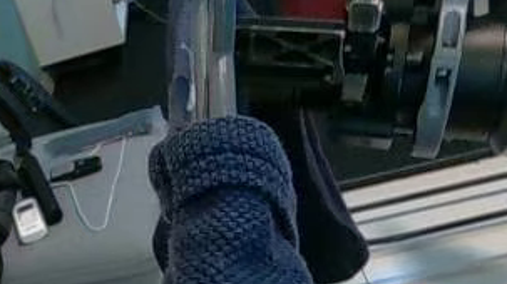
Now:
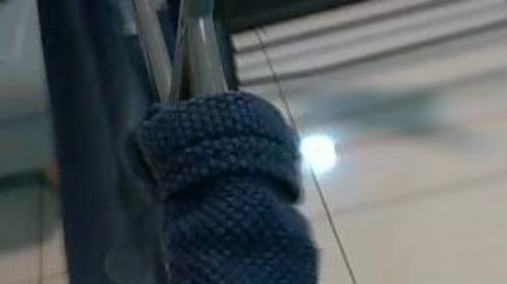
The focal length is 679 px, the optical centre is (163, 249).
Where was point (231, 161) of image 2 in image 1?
moved
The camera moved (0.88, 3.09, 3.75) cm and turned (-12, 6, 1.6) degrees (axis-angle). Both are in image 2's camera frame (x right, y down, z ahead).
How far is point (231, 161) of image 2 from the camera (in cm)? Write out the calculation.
Match in image 1: it moved, so can't triangulate
Estimated depth ≈ 8.5 cm
